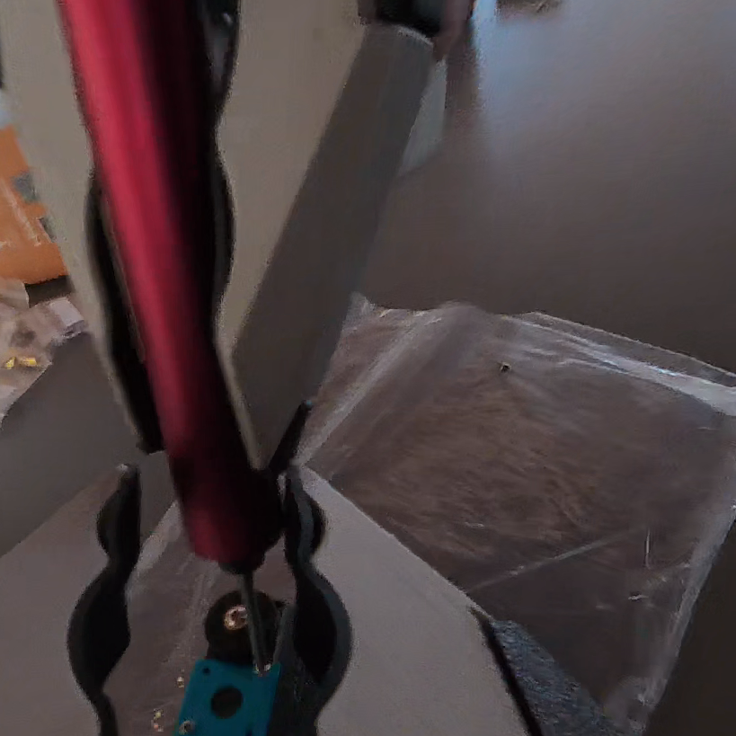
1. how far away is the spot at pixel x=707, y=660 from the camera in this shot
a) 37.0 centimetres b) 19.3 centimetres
b) 19.3 centimetres
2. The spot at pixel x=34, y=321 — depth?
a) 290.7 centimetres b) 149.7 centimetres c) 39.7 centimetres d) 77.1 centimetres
c) 39.7 centimetres
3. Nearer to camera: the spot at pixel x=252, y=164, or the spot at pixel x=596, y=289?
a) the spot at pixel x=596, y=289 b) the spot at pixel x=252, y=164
b) the spot at pixel x=252, y=164
